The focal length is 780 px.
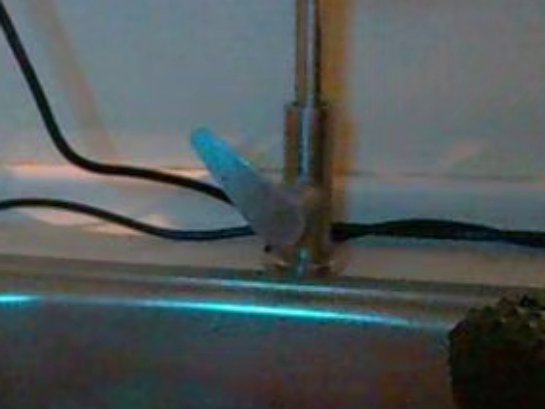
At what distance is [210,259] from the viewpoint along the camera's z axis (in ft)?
1.464

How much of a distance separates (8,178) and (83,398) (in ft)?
0.550

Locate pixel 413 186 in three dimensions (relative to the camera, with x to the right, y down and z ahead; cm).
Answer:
(8.0, -1.0, 46.4)

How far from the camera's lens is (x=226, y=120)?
463 mm

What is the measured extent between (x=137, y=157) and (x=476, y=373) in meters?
0.403

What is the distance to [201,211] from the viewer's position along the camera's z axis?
0.471 metres

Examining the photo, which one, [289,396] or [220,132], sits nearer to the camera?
[289,396]

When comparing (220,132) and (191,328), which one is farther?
(220,132)

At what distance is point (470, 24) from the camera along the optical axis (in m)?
0.430

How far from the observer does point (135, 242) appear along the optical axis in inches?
18.48

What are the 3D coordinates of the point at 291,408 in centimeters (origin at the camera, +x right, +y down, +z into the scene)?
(1.0, 10.7, 40.0)

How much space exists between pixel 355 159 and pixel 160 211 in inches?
4.81

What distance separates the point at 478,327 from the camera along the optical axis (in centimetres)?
9.8

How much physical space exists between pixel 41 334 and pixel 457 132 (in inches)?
10.22

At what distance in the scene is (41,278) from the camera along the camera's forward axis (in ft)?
1.368

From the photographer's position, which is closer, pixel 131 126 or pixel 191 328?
pixel 191 328

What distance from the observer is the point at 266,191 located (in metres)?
0.383

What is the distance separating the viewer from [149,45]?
0.457 metres

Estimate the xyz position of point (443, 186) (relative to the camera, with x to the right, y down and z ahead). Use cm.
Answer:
(9.7, -1.0, 46.2)

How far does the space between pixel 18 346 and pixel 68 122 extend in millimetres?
153

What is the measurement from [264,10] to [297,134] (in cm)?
7.8
